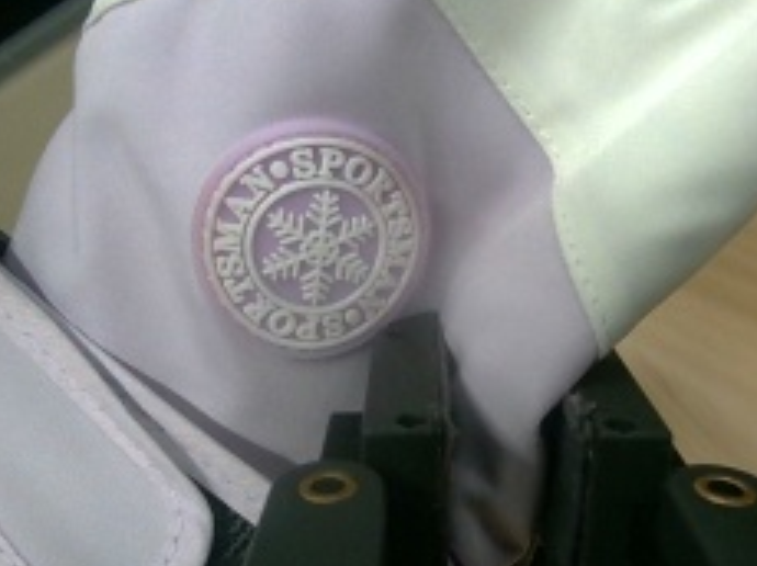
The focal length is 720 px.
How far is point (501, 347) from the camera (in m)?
0.09
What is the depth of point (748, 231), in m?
0.29
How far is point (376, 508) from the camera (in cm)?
6.7
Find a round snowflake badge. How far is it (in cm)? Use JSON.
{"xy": [311, 218], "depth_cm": 8.5}
